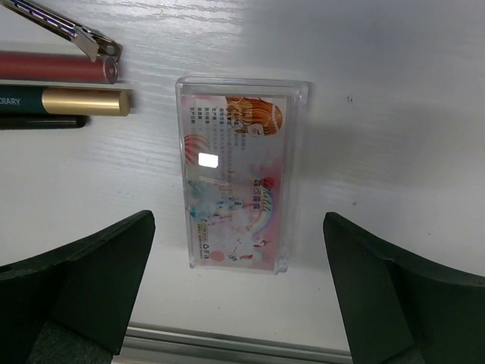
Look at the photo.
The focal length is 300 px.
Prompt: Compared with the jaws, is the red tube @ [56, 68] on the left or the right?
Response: left

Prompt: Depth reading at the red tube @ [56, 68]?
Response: ~142 mm

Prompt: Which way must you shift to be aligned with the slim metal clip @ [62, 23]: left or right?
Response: left

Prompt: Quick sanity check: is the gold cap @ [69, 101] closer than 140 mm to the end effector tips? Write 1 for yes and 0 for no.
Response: 1

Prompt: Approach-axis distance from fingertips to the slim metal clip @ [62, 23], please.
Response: ~62 mm

